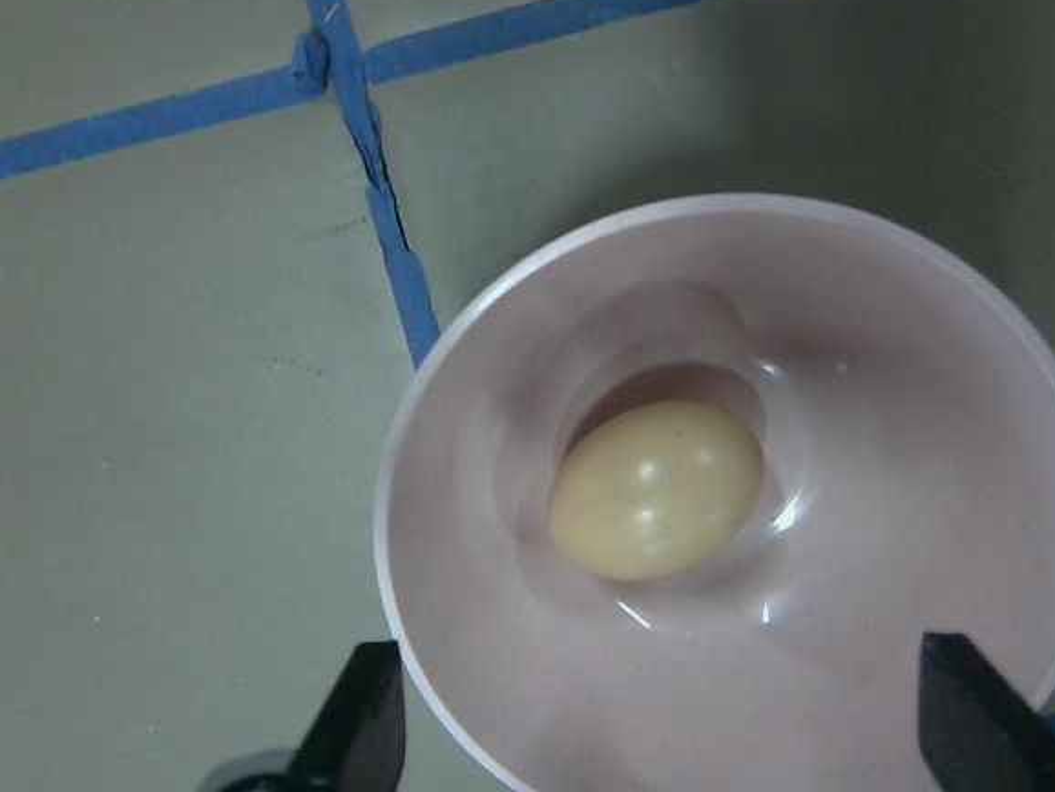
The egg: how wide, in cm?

5.8

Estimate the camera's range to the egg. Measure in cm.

20.6

